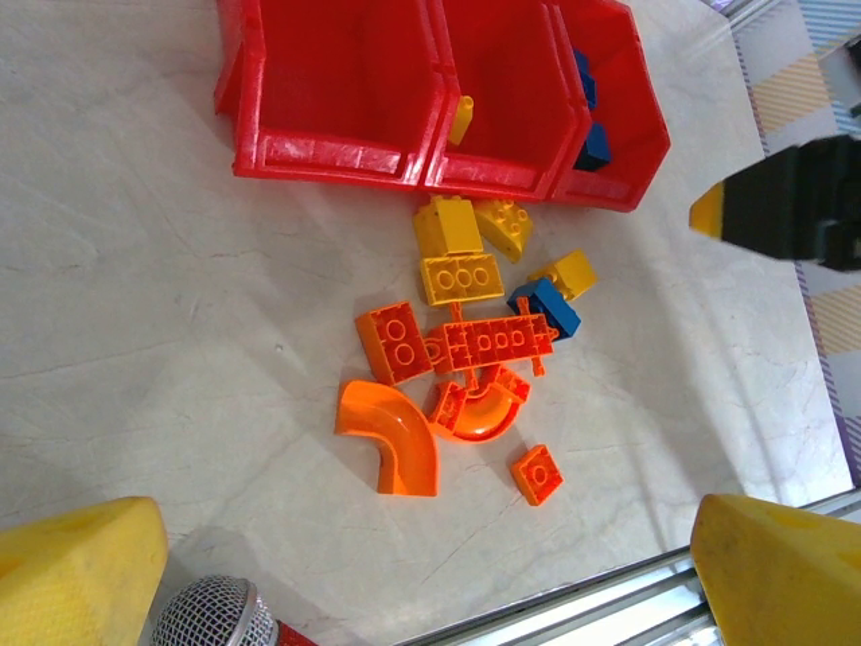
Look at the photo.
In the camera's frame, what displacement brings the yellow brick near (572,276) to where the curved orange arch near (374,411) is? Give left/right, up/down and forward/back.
Left by 0.147m / down by 0.090m / back by 0.098m

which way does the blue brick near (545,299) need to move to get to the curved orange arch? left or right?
Left

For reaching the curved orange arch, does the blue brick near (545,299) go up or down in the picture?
Down

